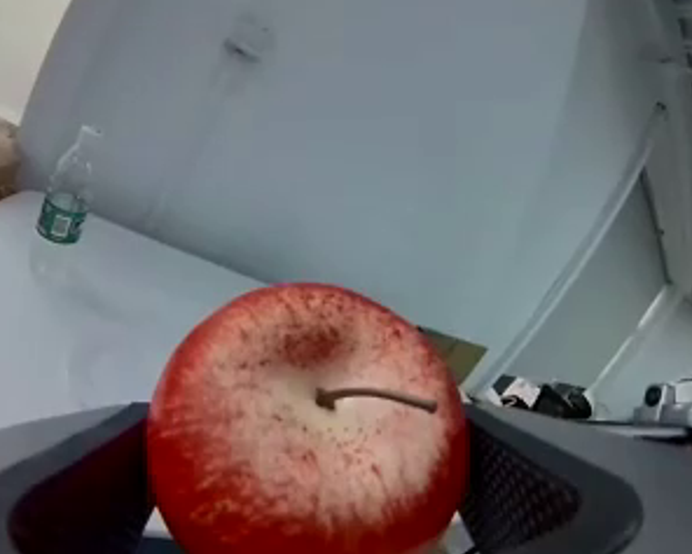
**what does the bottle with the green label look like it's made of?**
clear plastic

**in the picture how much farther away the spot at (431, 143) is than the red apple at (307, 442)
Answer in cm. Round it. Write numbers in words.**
eighty-nine centimetres

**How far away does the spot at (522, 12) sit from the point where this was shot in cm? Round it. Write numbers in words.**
eighty-seven centimetres

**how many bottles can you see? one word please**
one

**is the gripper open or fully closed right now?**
open, around an apple

